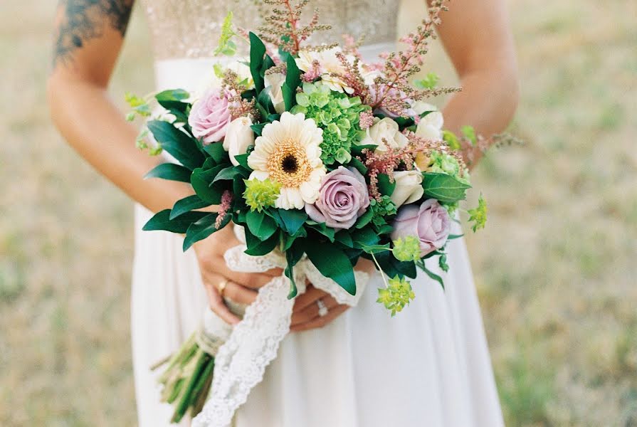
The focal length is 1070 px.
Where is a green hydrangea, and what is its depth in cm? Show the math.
Location: (332, 119)
Edges: (312, 83), (351, 159)
Size in pixels = √((351 − 312)² + (159 − 83)²) = 85 px
Actual size ≈ 8.1 cm
Distance = focal length × actual size / size in pixels = 1070 × 8.1 / 85 = 102.0 cm
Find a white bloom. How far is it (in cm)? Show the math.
Location: (290, 159)
Edges: (283, 112), (297, 208)
Size in pixels = √((297 − 283)² + (208 − 112)²) = 97 px
Actual size ≈ 9.3 cm
Distance = focal length × actual size / size in pixels = 1070 × 9.3 / 97 = 102.6 cm
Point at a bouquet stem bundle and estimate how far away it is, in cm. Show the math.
Location: (192, 368)
Edges: (171, 420), (216, 315)
Size in pixels = √((216 − 171)² + (420 − 315)²) = 114 px
Actual size ≈ 13.8 cm
Distance = focal length × actual size / size in pixels = 1070 × 13.8 / 114 = 129.5 cm
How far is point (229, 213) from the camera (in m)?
1.057
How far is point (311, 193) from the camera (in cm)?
100.9
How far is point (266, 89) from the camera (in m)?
1.040
